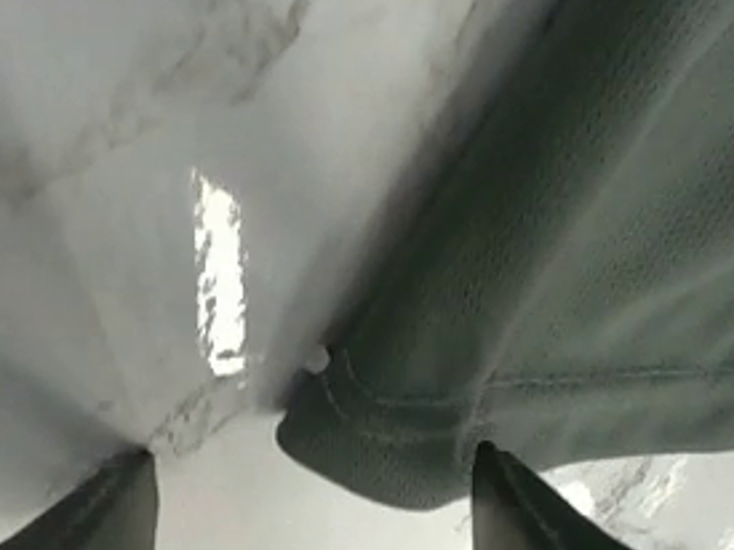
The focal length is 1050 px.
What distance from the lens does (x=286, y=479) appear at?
0.167 metres

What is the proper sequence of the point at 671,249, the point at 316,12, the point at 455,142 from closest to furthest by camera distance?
the point at 316,12 → the point at 455,142 → the point at 671,249

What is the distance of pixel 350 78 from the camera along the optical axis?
0.367 feet

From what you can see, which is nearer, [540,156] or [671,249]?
[540,156]

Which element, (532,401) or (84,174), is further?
(532,401)

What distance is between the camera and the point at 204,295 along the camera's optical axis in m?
0.127

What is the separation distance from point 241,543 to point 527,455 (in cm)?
5.1

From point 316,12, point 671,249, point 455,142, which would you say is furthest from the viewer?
point 671,249

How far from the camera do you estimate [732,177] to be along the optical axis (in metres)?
0.153

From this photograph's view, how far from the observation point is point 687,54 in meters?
0.116

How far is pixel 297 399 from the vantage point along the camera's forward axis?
0.494 ft

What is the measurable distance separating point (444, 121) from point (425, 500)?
66 mm

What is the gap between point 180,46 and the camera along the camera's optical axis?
3.92 inches

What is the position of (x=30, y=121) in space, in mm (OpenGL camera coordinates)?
(-32, 14, -98)

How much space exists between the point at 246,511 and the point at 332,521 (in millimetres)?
21

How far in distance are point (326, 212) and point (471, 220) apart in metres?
0.018

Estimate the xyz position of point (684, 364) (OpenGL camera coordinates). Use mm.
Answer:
(56, -16, -189)

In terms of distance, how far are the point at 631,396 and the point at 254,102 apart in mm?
102

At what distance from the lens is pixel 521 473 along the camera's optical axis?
13.1cm

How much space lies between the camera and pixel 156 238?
0.116 m

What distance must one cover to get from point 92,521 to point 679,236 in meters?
0.095

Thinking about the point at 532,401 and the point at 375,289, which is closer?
the point at 375,289

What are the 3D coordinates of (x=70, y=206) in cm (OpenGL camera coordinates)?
(-3.1, 0.7, -10.8)
